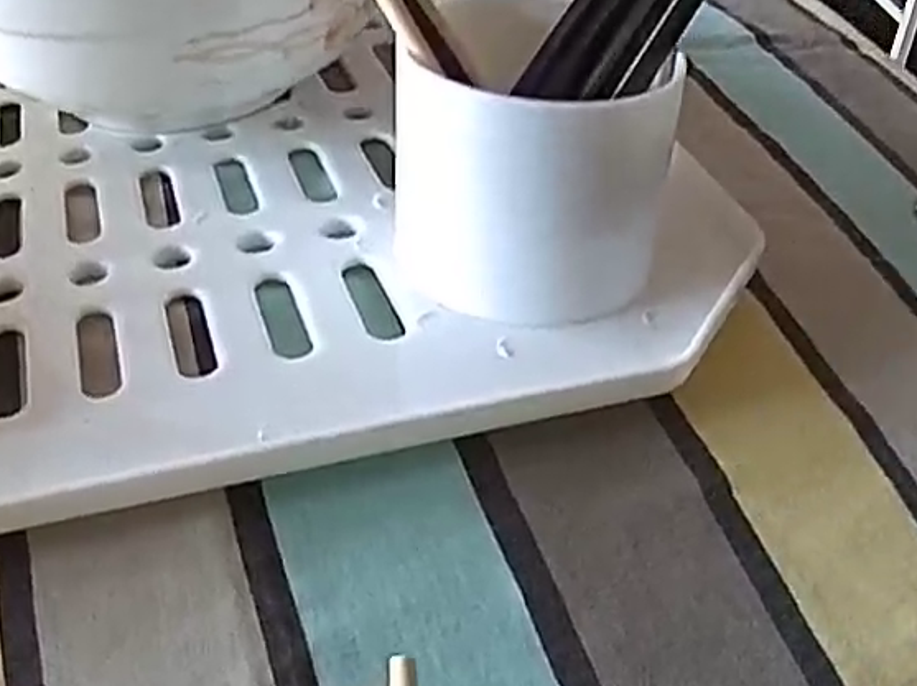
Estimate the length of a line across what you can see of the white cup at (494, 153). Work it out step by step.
Actual size ≈ 6.2 cm
Opposite edges: (396, 137), (666, 181)
Apparent size = √((666 - 396)² + (181 - 137)²) = 274 px
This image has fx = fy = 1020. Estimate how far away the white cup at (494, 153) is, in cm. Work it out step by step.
Depth = focal length · actual size / apparent size = 1020 · 6.2 / 274 = 23.1 cm
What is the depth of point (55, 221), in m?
0.269
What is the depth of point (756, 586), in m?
0.207
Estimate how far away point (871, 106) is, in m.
0.361
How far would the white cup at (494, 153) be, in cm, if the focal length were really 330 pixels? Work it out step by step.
Depth = focal length · actual size / apparent size = 330 · 6.2 / 274 = 7.5 cm
